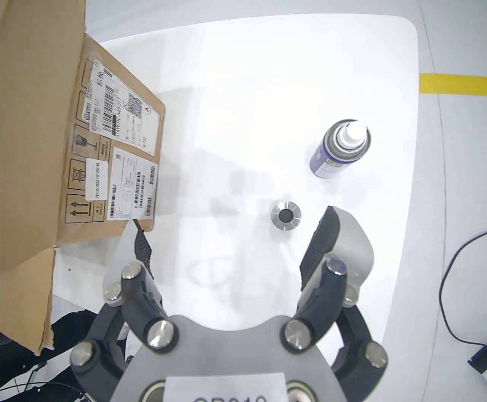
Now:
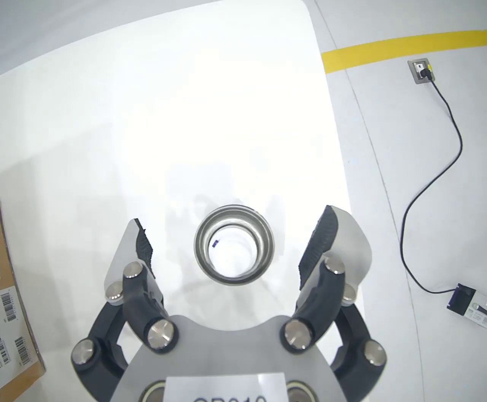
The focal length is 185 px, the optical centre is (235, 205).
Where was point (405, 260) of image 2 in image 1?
[442, 297]
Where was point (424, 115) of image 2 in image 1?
out of view
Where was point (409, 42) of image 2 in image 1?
out of view
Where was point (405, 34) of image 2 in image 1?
out of view
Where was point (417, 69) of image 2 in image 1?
out of view
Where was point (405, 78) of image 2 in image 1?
out of view
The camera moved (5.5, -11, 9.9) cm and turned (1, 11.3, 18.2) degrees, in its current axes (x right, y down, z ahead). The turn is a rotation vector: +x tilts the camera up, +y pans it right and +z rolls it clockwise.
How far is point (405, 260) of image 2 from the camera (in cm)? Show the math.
Same point in image 1: (442, 297)
Lens distortion: too large to triangulate
Depth ≈ 73.0 cm
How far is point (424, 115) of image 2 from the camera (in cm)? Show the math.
Same point in image 1: out of view, so can't triangulate
Depth ≈ 71.8 cm
